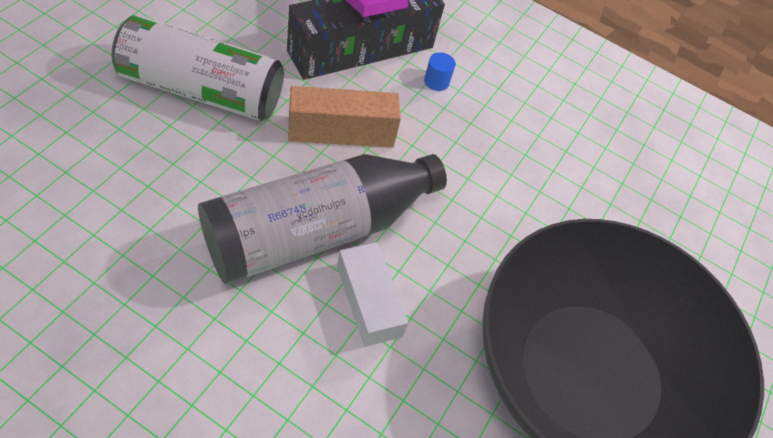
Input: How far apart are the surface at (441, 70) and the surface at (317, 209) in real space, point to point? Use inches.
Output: about 8.4 in
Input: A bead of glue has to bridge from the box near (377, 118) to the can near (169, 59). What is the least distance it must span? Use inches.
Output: about 0.5 in
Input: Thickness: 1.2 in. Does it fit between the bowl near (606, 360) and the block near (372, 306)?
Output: yep
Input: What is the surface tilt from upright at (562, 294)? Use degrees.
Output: about 55 deg
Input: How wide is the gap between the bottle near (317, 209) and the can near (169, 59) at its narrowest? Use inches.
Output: about 3.0 in
